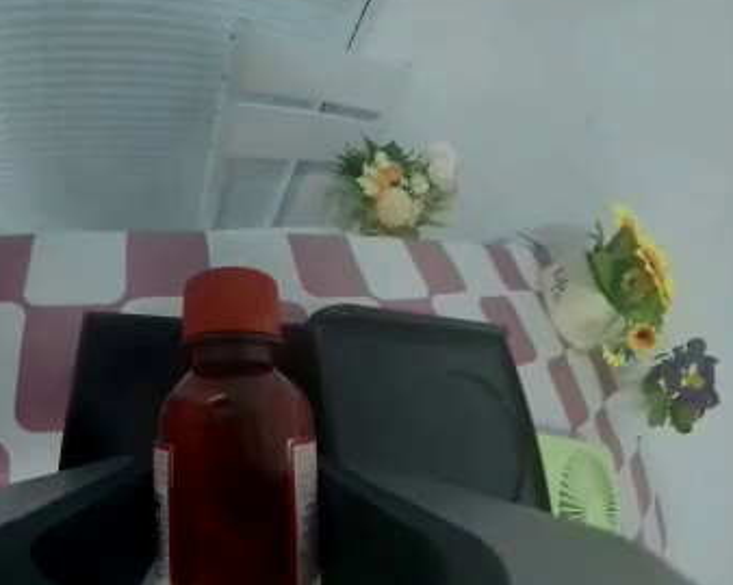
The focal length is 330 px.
Prompt: At what distance from the camera does the black box at column 423, row 371 appear in mm?
Response: 185 millimetres

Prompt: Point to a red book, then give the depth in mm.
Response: Not visible

